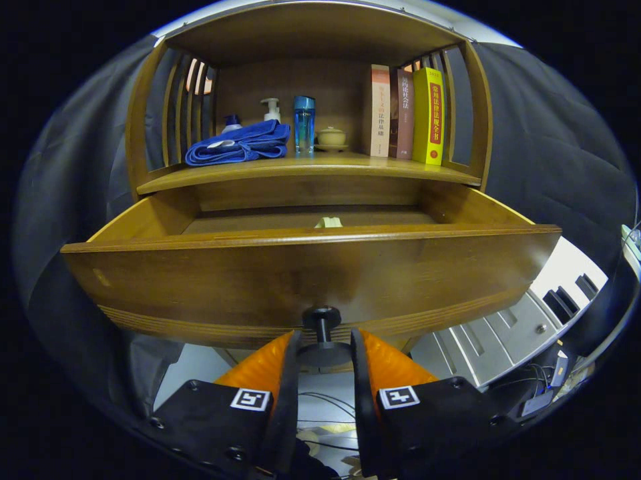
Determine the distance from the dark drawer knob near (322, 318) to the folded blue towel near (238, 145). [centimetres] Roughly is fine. 34 cm
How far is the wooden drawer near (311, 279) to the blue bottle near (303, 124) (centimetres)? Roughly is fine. 51 cm
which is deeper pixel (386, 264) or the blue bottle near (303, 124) The blue bottle near (303, 124)
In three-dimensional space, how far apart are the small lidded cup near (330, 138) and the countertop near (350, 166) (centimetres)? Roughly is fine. 29 cm
